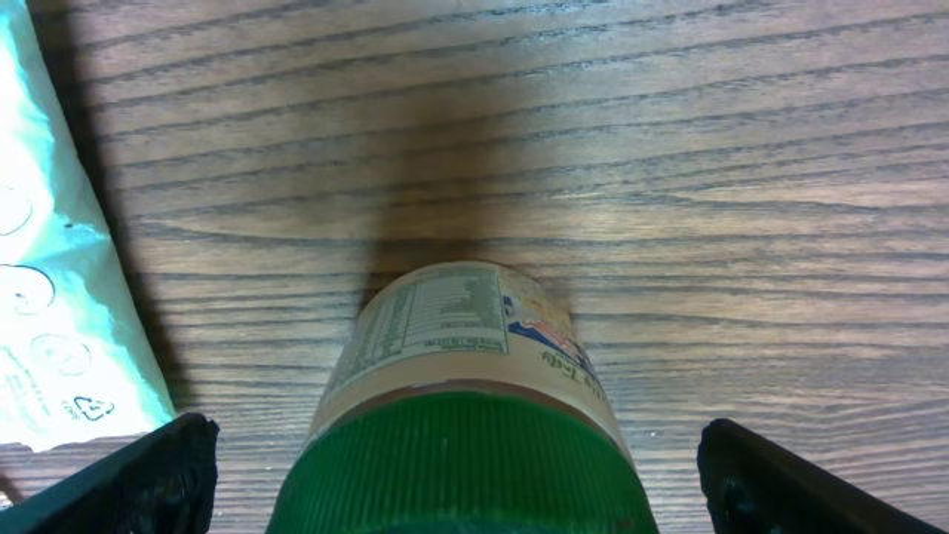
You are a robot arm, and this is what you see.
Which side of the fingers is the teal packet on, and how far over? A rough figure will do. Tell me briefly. Something like 10 centimetres left.
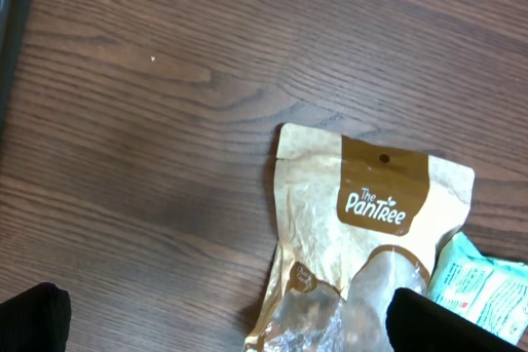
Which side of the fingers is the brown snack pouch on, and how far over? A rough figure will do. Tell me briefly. Something like 10 centimetres right.
